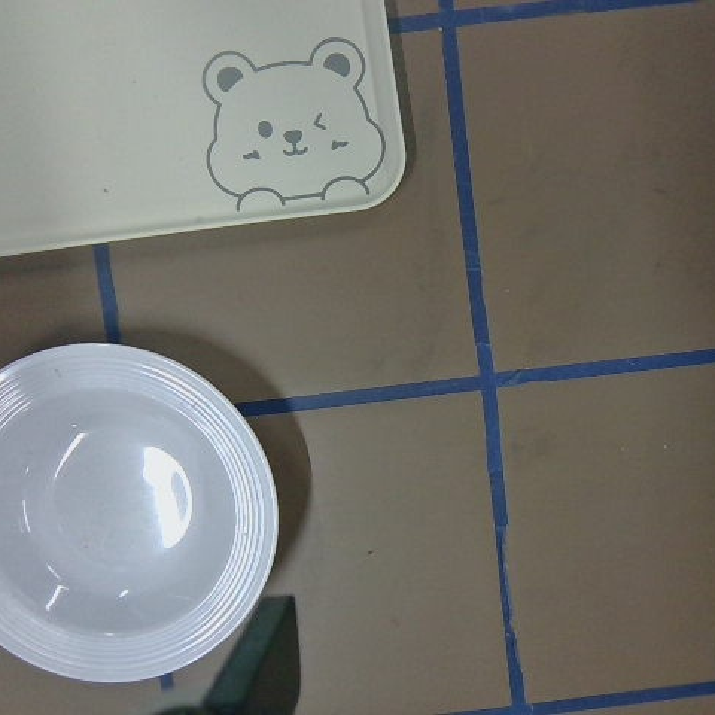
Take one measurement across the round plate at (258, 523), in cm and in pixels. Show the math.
Actual size ≈ 22.3 cm
Edge pixels: (125, 346), (125, 681)
Apparent size = 681 − 346 = 335 px
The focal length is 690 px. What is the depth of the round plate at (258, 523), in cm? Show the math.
Distance = focal length × actual size ÷ apparent size = 690 × 22.3 ÷ 335 = 45.9 cm
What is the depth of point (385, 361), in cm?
46.9
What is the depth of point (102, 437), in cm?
46.1
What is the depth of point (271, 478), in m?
0.443
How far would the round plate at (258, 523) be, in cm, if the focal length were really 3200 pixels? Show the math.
Distance = focal length × actual size ÷ apparent size = 3200 × 22.3 ÷ 335 = 213.0 cm
